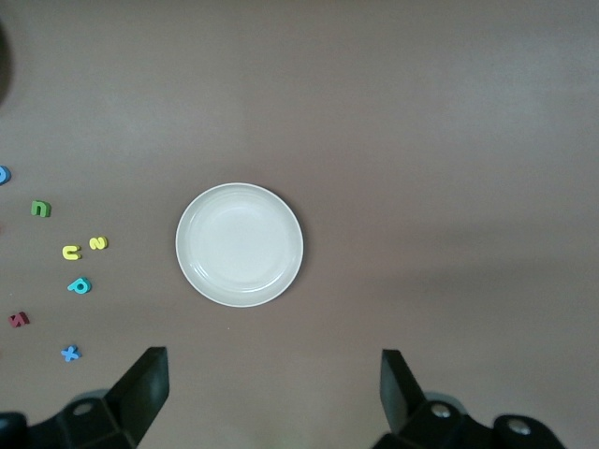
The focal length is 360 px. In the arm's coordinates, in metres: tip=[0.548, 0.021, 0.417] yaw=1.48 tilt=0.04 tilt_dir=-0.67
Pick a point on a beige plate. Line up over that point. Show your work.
Beige plate: at (241, 246)
Going straight down, the gripper lands at: (298, 225)
Gap right in the picture ≈ -0.093 m
Gap up in the picture ≈ -0.035 m
Picture right, in the arm's axes = (cos(yaw), sin(yaw)) = (cos(1.48), sin(1.48)) = (0.091, 0.996)
Picture up, in the arm's axes = (-sin(yaw), cos(yaw)) = (-0.996, 0.091)
Move = gap right · picture right + gap up · picture up = -0.093 · (0.091, 0.996) + (-0.035) · (-0.996, 0.091) = (0.026, -0.096) m
Goal = tip + move = (0.548, 0.021) + (0.026, -0.096) = (0.574, -0.075) m
Distance to move = √(0.026² + (-0.096)²) = 0.099 m
Lined up to begin with (within 0.02 m)? 0.099 ≥ 0.02, so no
